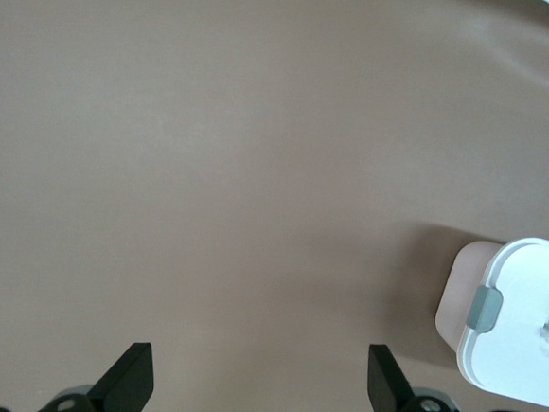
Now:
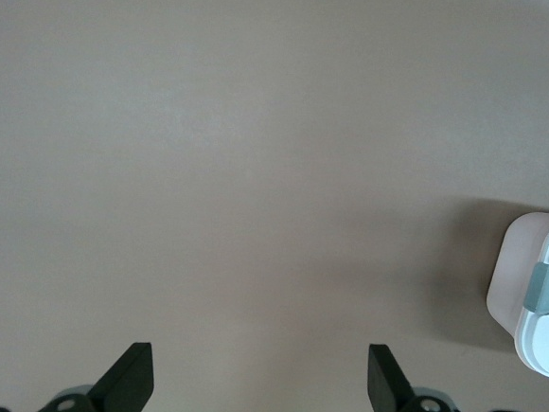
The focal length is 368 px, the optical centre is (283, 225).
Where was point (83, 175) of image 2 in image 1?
[58, 170]
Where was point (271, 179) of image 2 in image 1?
[245, 190]
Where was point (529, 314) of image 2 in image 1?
[470, 332]
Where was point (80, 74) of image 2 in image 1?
[66, 70]
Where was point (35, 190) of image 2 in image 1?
[4, 180]
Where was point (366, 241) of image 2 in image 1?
[331, 256]
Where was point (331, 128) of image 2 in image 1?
[306, 148]
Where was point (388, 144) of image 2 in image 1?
[357, 168]
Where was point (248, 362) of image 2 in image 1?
[208, 366]
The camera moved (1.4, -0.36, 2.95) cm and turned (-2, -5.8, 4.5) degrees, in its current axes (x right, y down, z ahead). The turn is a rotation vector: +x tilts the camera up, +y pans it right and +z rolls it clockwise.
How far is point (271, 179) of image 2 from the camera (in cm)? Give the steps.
Same point in image 1: (245, 190)
Lens distortion: small
With the camera's turn undone = (245, 190) rotated by (2, 5.8, -4.5) degrees = (279, 179)
Shift in x = 279 - 271 = 8 px, too small to triangulate
Estimated depth ≈ 60.2 cm
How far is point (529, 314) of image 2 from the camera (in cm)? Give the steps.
Same point in image 1: (470, 332)
Lens distortion: small
With the camera's turn undone = (470, 332) rotated by (2, 5.8, -4.5) degrees = (525, 307)
Shift in y = 307 - 314 = -7 px, too small to triangulate
Estimated depth ≈ 48.0 cm
